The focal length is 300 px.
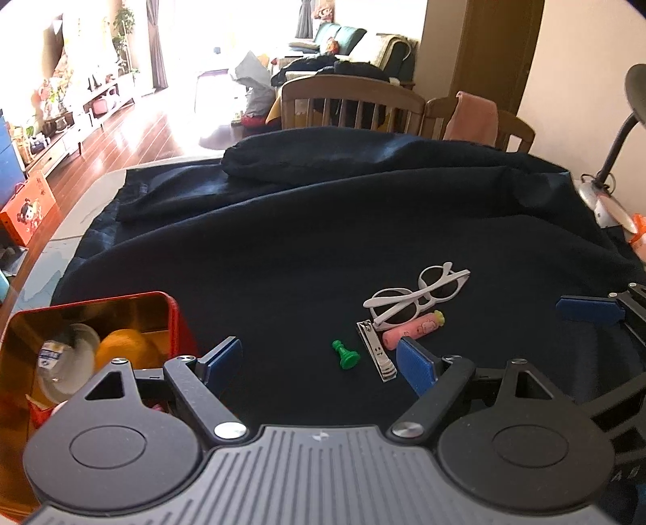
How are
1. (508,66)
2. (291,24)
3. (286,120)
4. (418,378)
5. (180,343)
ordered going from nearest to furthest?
(418,378) → (180,343) → (286,120) → (508,66) → (291,24)

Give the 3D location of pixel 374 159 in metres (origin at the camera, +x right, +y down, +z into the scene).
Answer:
(0.074, -0.147, 0.378)

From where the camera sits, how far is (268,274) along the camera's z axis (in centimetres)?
28.9

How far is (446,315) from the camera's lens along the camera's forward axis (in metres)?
0.270

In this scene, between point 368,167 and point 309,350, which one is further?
point 368,167

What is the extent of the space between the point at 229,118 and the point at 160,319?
2.776 m

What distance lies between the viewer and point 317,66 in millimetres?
1783

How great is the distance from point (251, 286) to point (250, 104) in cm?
230.2

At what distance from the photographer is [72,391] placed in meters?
0.163

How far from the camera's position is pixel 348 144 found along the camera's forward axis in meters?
0.404

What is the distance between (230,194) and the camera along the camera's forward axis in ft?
1.191

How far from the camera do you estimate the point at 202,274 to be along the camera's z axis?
0.923ft

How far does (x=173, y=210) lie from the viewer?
1.110 feet

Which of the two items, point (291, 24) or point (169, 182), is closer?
point (169, 182)

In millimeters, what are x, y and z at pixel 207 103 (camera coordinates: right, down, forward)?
(-1225, -1839, 2810)

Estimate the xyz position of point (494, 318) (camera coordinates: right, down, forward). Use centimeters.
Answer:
(17.8, 4.8, 26.8)

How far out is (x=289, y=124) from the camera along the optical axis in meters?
0.868

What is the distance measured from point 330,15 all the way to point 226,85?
1891 mm

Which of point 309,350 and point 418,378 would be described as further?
point 309,350

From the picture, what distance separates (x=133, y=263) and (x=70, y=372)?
0.129 m

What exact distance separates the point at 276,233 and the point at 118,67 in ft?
13.448

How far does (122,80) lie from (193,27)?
1239 mm

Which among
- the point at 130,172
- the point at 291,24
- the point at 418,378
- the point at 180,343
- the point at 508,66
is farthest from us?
the point at 291,24
